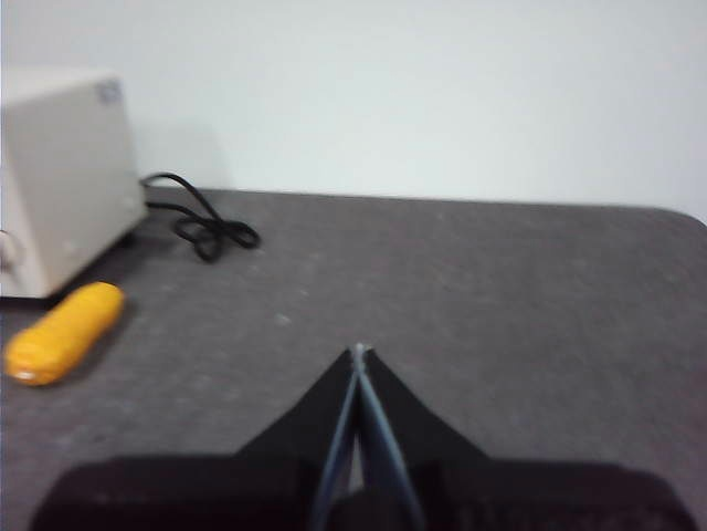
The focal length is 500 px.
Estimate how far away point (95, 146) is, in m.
0.51
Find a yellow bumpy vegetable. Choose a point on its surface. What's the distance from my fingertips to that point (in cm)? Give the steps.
Where the fingertips would meet: at (361, 360), depth ≈ 13.4 cm
Yellow bumpy vegetable: at (48, 349), depth ≈ 37.8 cm
Ahead = object depth − fingertip depth = 37.8 − 13.4 = 24.4 cm
Right of the fingertips ≈ -23.7 cm
Down from the fingertips ≈ 3.8 cm
Total distance = √(ahead² + right² + down²) = √(24.4² + (-23.7)² + 3.8²) = 34.2 cm
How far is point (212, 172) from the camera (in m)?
0.79
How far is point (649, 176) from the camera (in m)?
0.74
